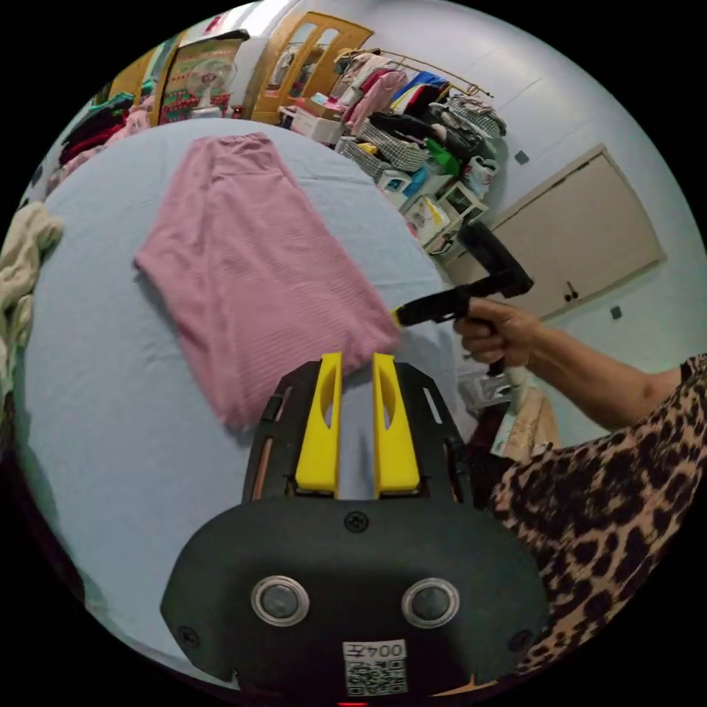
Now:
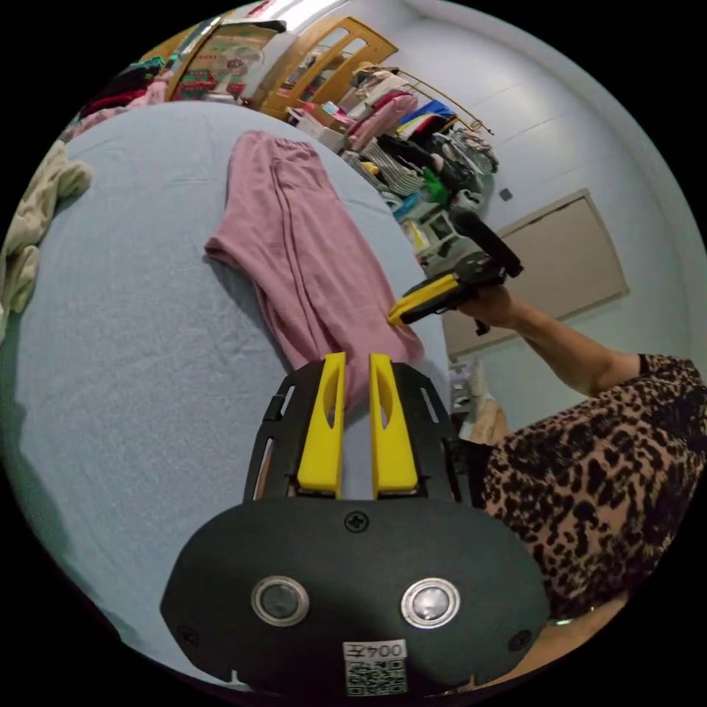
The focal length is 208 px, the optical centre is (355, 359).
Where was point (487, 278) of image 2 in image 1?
moved
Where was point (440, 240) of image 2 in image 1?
[460, 214]
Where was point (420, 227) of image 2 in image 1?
[437, 203]
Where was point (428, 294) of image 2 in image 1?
moved
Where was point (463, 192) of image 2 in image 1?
[475, 159]
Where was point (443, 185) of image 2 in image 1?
[452, 155]
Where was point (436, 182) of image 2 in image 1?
[443, 152]
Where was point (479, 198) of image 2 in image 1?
[494, 164]
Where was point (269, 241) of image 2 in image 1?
[192, 241]
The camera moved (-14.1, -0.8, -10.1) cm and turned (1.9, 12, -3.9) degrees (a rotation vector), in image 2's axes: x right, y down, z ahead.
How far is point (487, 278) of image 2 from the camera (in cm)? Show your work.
Match in image 1: it moved, so can't triangulate
Estimated depth ≈ 25.8 cm
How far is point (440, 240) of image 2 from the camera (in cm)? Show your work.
Match in image 1: (460, 214)
Lens distortion: too large to triangulate
Estimated depth ≈ 173.2 cm
